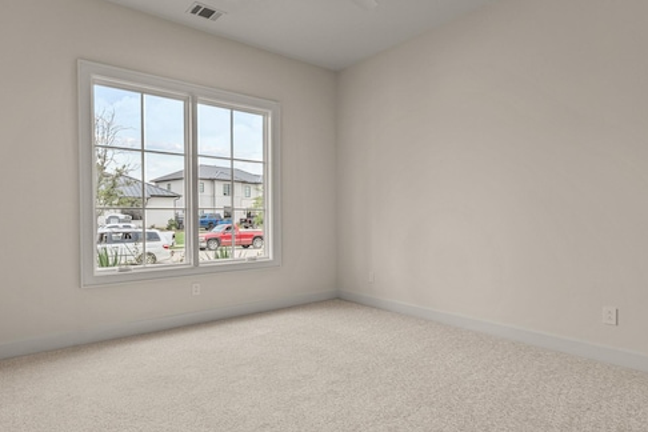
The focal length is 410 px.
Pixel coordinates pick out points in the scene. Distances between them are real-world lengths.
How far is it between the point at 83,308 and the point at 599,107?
4.15 metres

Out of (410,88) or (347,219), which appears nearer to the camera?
(410,88)

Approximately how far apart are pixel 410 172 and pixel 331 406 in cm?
257

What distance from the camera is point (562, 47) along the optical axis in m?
2.92

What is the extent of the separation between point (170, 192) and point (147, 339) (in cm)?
132

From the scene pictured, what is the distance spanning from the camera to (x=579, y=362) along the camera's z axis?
8.81 feet

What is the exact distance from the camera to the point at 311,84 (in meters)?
4.80

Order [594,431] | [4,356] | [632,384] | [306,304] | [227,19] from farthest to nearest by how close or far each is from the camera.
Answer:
1. [306,304]
2. [227,19]
3. [4,356]
4. [632,384]
5. [594,431]

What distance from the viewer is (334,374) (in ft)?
8.54

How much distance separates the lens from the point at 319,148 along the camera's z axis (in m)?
4.86

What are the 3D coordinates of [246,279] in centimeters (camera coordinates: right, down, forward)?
(-80, 66, 428)

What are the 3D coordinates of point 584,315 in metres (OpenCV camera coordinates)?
(1.88, 0.72, 2.77)

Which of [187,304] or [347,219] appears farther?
[347,219]

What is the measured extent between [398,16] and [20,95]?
9.88 feet

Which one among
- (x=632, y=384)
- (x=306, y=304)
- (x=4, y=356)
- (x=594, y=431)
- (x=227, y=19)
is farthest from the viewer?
(x=306, y=304)

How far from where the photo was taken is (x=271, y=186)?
4514 millimetres

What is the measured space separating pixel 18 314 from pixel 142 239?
3.34 feet

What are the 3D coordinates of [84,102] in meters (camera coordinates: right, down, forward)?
(-1.86, -0.89, 3.39)

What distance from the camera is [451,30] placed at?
3.69 m

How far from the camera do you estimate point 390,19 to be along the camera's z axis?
3.69m

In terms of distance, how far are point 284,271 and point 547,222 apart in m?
2.71

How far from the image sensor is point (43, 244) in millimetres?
3215

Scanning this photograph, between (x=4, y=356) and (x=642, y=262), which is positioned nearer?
(x=642, y=262)
